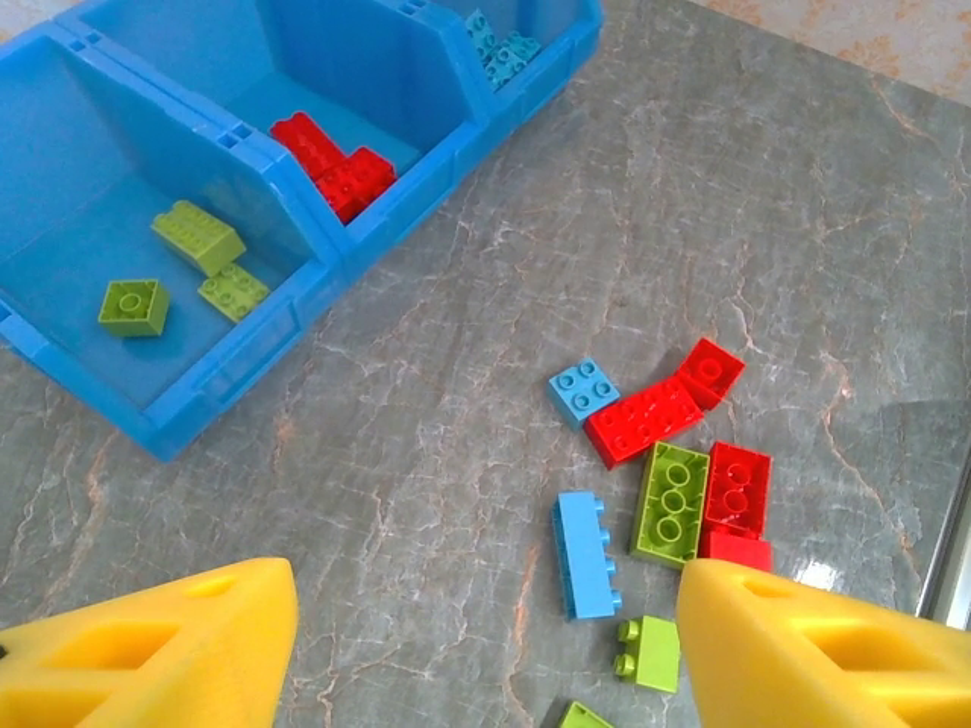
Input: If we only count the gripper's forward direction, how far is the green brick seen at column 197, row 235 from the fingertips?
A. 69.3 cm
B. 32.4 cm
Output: B
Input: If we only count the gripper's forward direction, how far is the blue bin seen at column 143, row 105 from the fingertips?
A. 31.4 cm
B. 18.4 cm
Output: A
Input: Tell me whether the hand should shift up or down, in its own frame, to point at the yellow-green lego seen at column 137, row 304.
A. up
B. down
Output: B
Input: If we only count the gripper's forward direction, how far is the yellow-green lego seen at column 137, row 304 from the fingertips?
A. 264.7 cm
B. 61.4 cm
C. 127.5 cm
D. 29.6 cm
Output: D
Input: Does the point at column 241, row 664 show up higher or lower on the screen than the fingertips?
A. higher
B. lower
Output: B
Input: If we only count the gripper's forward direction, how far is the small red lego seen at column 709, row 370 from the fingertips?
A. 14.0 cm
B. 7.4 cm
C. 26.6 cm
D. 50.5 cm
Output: C
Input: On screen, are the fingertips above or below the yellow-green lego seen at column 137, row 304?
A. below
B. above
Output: A
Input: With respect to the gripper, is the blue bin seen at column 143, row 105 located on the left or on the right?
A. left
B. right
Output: A
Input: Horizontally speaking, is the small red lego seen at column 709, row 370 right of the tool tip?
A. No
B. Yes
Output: B
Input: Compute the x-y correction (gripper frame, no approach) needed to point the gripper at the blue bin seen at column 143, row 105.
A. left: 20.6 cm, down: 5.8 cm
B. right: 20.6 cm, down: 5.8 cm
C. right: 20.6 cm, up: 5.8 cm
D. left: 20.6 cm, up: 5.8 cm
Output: D
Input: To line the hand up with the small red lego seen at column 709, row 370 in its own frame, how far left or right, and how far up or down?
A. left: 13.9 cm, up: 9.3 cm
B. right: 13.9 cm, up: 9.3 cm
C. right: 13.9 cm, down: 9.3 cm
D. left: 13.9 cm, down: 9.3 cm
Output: C
